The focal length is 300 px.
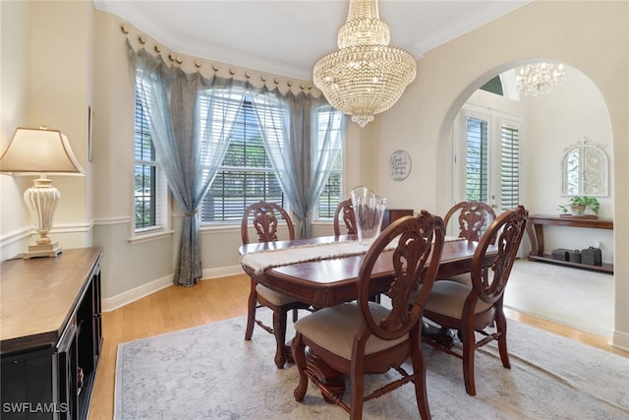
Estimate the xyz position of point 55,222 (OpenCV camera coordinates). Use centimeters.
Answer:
(-207, 10, 240)

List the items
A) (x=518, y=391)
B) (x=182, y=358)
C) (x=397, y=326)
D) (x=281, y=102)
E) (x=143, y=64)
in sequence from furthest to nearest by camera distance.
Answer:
(x=281, y=102) → (x=143, y=64) → (x=182, y=358) → (x=518, y=391) → (x=397, y=326)

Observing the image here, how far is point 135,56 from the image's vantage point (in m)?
3.12

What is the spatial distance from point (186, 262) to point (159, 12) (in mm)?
2712

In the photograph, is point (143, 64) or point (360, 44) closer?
point (360, 44)

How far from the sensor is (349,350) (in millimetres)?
1321

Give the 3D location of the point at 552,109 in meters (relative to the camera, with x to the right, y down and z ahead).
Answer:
(4.04, -1.70, 5.11)

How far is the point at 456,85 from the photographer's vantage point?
3.40 m

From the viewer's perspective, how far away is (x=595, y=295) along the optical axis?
3355mm

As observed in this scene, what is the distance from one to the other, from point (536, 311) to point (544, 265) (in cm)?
242

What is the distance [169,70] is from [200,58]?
47cm

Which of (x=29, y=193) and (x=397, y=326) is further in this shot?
(x=29, y=193)

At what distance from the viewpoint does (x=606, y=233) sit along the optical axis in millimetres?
4516

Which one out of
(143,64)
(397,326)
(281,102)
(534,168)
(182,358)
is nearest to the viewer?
(397,326)

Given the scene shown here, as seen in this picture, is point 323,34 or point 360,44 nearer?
point 360,44

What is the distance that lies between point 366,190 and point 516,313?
6.90 feet

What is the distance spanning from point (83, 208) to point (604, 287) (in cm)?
561

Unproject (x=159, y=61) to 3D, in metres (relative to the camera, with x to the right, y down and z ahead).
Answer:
(-1.73, -1.66, 3.37)

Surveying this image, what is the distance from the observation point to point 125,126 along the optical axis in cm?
311

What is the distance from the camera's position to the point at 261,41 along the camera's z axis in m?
3.68

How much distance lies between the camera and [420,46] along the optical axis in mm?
3734

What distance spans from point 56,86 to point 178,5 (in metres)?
1.38

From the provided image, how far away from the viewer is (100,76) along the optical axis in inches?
114
